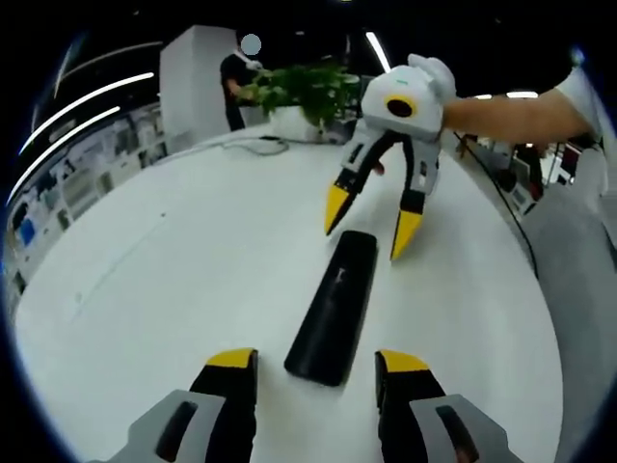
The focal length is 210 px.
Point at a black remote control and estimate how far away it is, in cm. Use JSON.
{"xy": [334, 307], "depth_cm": 14.8}
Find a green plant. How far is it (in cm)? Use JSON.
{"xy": [304, 89], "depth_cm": 44.6}
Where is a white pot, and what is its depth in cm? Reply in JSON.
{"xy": [289, 122], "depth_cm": 58.5}
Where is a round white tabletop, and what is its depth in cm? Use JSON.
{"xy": [174, 280], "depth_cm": 17.4}
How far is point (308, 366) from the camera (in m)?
0.12
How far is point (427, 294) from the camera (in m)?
0.17
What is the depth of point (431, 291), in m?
0.17
